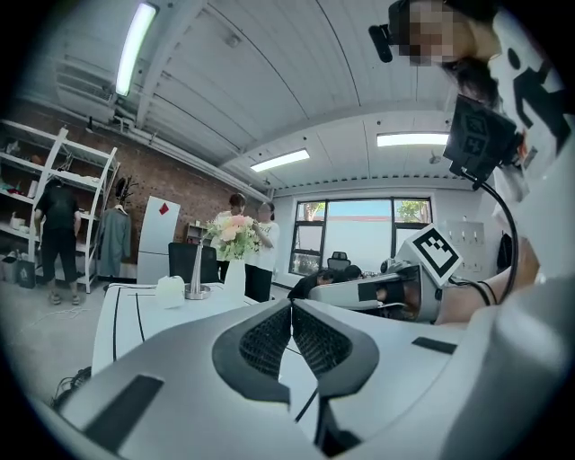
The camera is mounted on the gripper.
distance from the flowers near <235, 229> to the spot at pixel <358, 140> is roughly 2.39 m
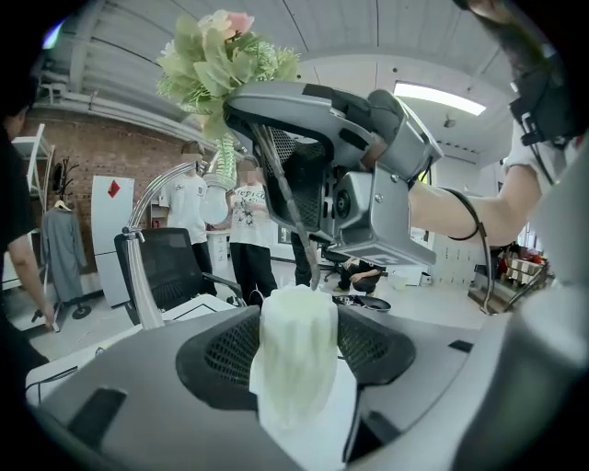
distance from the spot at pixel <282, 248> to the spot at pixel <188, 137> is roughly 3.12 m
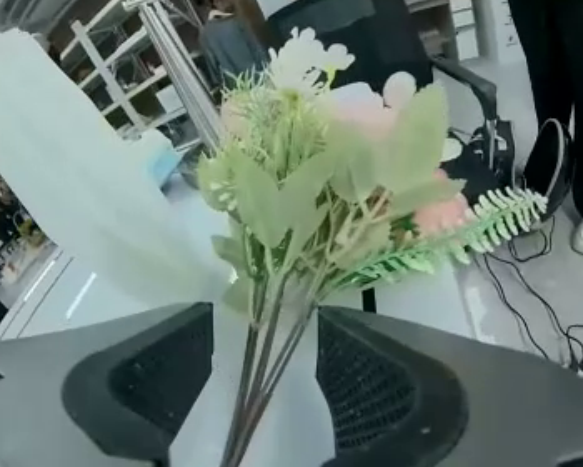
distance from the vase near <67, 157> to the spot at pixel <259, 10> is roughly 2.65 m
